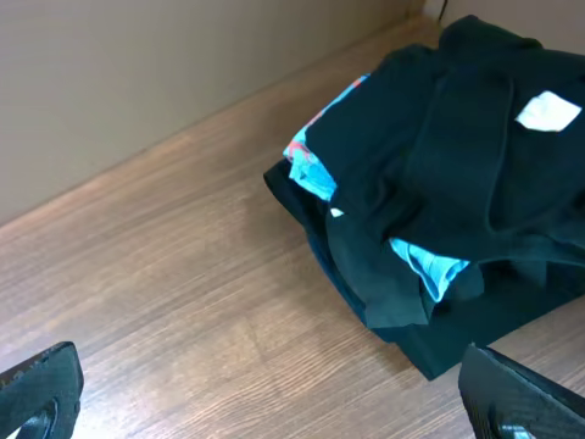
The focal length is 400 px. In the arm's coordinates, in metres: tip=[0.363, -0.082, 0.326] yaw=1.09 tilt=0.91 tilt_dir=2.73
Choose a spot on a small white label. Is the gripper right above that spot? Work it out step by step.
Small white label: pixel (549, 114)
Going straight down, the gripper lands at: (309, 410)
Error right in the picture ≈ 0.174 m
Error up in the picture ≈ 0.175 m
Picture right, in the arm's axes = (cos(yaw), sin(yaw)) = (cos(1.09), sin(1.09)) = (0.462, 0.887)
Picture up, in the arm's axes = (-sin(yaw), cos(yaw)) = (-0.887, 0.462)
Move = error right × picture right + error up × picture up = 0.174 × (0.462, 0.887) + 0.175 × (-0.887, 0.462) = (-0.075, 0.235) m
Target = tip + move = (0.363, -0.082) + (-0.075, 0.235) = (0.288, 0.153) m
Length of the move = √((-0.075)² + 0.235²) = 0.247 m
Lined up (within 0.02 m)? 0.247 ≥ 0.02, so no
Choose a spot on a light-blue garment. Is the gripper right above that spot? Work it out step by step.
Light-blue garment: pixel (438, 268)
Going straight down, the gripper lands at: (309, 410)
Error right in the picture ≈ 0.108 m
Error up in the picture ≈ 0.098 m
Picture right, in the arm's axes = (cos(yaw), sin(yaw)) = (cos(1.09), sin(1.09)) = (0.462, 0.887)
Picture up, in the arm's axes = (-sin(yaw), cos(yaw)) = (-0.887, 0.462)
Move = error right × picture right + error up × picture up = 0.108 × (0.462, 0.887) + 0.098 × (-0.887, 0.462) = (-0.037, 0.141) m
Target = tip + move = (0.363, -0.082) + (-0.037, 0.141) = (0.326, 0.059) m
Length of the move = √((-0.037)² + 0.141²) = 0.146 m
Lined up (within 0.02 m)? 0.146 ≥ 0.02, so no
